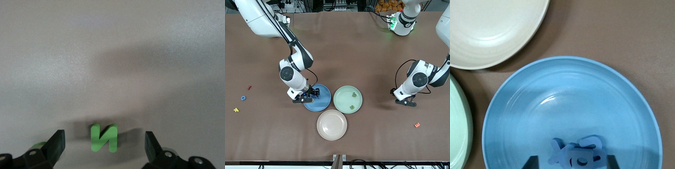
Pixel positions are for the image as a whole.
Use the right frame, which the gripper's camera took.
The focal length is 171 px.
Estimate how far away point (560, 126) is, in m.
0.196
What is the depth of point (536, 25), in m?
0.175
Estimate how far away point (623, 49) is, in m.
0.187
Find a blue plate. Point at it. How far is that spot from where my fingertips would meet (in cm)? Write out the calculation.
Where the fingertips would meet: at (572, 161), depth: about 16.4 cm
Blue plate: at (574, 94), depth: about 19.0 cm
Ahead = object depth - fingertip depth = 19.0 - 16.4 = 2.6 cm
Right of the fingertips: about 0.0 cm
Down from the fingertips: about -6.5 cm
Total distance = sqrt(ahead^2 + right^2 + down^2) = sqrt(2.6^2 + 0.0^2 + (-6.5)^2) = 7.0 cm
